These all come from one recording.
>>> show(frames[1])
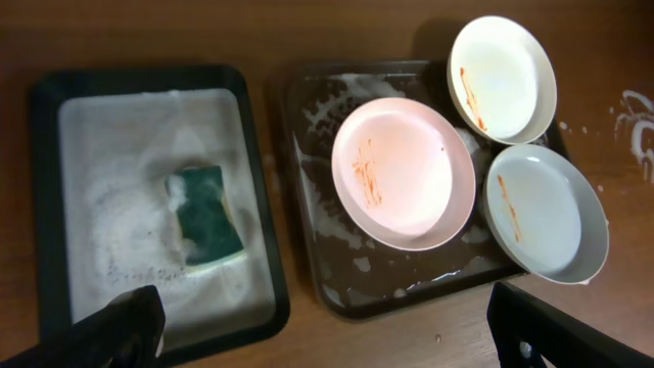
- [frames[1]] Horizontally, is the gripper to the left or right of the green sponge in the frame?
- right
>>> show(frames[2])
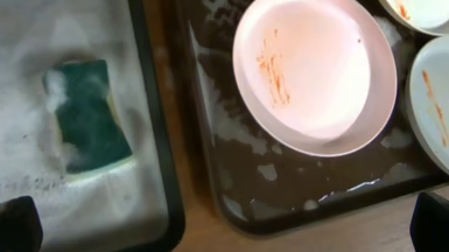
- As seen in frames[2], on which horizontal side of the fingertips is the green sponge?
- left
